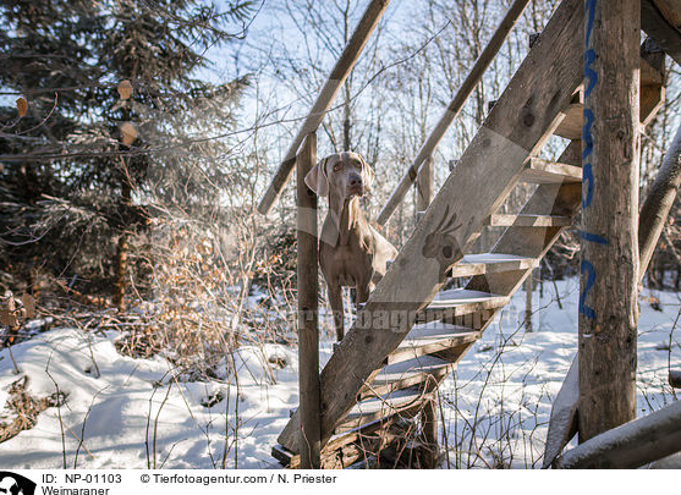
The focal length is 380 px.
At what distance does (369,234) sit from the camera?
2.19 metres

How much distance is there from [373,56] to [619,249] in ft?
21.8

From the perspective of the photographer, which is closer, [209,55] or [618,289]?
[618,289]

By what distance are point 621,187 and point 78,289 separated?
7.55 meters

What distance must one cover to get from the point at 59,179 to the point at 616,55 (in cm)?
734

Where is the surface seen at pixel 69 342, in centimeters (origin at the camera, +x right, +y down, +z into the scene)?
(-280, 99, 392)

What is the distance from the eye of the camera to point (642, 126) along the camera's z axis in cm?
165

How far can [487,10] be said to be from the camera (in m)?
5.88

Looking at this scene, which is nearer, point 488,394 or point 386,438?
point 386,438

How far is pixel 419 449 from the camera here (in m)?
2.60

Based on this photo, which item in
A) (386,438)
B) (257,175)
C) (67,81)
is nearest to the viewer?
(386,438)

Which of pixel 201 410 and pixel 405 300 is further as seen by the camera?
pixel 201 410

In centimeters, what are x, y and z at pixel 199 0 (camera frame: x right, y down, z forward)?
(-234, -412, 632)

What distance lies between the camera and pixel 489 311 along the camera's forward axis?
2.21 metres

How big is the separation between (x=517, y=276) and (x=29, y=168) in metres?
7.30

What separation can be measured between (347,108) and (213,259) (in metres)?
3.62

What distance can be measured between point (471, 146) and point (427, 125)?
6350 millimetres

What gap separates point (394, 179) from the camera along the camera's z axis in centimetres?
752

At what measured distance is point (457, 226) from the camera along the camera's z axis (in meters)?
1.52

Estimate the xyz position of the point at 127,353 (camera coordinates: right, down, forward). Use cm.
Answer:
(-254, 127, 453)

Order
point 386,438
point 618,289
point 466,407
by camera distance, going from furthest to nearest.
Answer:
point 466,407, point 386,438, point 618,289

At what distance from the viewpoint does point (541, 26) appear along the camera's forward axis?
5766mm

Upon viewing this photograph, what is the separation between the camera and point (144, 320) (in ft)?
15.4
